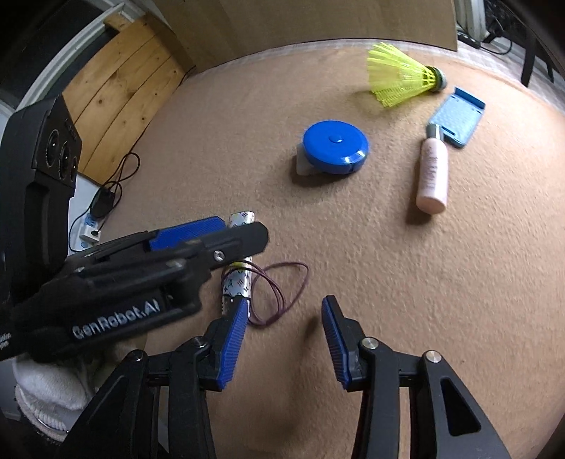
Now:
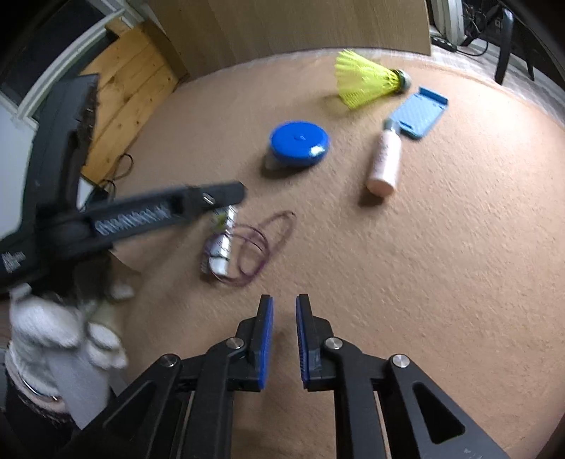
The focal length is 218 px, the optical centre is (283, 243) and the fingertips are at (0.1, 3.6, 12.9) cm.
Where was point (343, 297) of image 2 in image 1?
[389, 326]
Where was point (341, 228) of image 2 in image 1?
[388, 249]
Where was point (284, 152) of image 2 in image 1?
[319, 157]
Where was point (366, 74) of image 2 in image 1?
[404, 71]
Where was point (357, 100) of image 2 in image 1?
[393, 99]
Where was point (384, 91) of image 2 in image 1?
[422, 90]
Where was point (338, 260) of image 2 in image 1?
[385, 285]
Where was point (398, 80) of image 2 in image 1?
[435, 78]
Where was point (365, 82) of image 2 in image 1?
[403, 79]
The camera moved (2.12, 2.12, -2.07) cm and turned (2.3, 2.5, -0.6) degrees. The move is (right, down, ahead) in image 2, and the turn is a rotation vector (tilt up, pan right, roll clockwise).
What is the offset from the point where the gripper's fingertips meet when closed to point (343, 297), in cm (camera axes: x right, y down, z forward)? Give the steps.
In image 1: (389, 326)
Lens distortion: too large to triangulate
Depth ≈ 13.9 cm
Right of the camera ≈ 4.0 cm
Down from the camera ≈ 3.6 cm
Offset = (right, down, depth) − fingertips = (4.0, 3.6, 13.9) − (0.1, 3.6, 12.9) = (3.9, 0.0, 1.0) cm
Between the fingers? maybe
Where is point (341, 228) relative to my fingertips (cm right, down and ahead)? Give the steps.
In image 1: (388, 249)
Lens distortion: too large to triangulate
Depth ≈ 15.6 cm
Right of the camera ≈ 4.3 cm
Down from the camera ≈ -1.1 cm
Offset = (right, down, depth) − fingertips = (4.3, -1.1, 15.6) − (0.1, 3.6, 12.9) = (4.2, -4.7, 2.7) cm
Between the fingers? no
